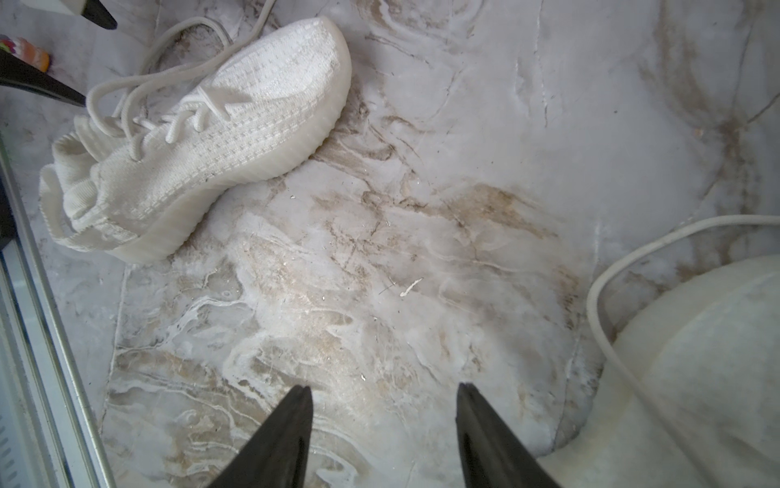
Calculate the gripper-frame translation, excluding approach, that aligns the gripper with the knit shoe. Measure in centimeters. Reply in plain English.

To face the knit shoe head-on, the hand should translate 15.7 cm to the left and 4.5 cm up.

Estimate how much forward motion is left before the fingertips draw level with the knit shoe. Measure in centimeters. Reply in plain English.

The approach depth from the fingertips to the knit shoe is about 10.6 cm.

